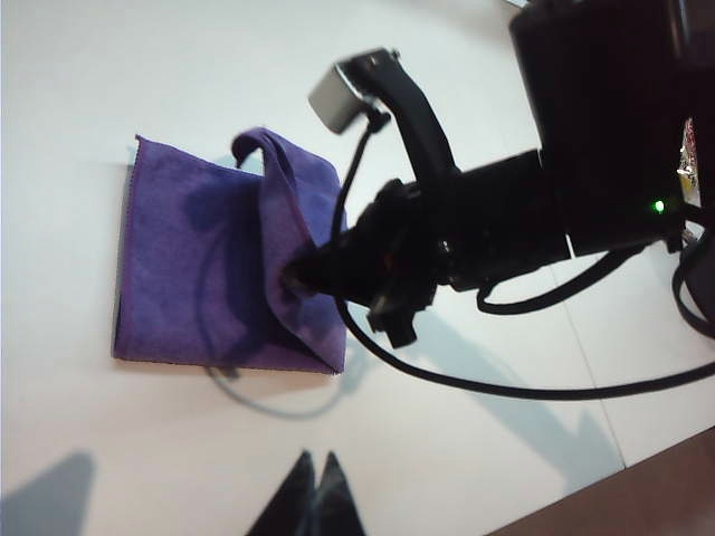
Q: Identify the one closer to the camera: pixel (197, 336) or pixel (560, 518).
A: pixel (197, 336)
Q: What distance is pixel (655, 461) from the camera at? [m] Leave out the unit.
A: 0.571
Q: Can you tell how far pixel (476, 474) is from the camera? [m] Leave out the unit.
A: 0.423
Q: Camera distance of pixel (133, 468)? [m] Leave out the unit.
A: 0.288
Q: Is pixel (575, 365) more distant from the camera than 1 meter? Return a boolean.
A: false
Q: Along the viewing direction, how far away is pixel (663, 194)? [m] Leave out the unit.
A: 0.200
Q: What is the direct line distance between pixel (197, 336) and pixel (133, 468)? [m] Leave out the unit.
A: 0.081
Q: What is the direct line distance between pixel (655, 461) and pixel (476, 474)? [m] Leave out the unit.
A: 0.279
